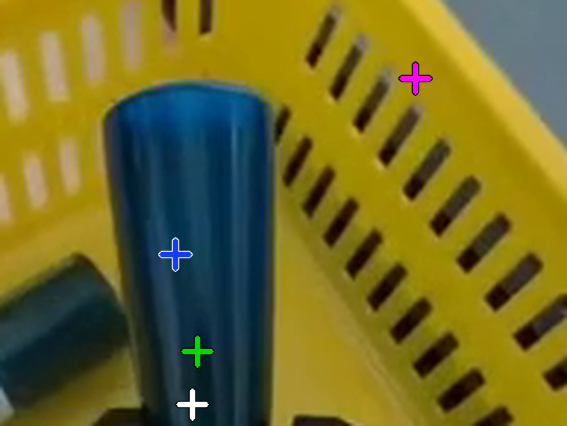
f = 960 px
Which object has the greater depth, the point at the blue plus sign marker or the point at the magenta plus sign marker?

The point at the magenta plus sign marker

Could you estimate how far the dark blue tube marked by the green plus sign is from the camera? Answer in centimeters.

9.5 cm

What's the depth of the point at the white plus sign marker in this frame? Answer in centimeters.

9.4 cm

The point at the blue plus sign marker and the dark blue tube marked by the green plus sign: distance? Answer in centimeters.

1.0 cm

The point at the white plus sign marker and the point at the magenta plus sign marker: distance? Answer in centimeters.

6.5 cm

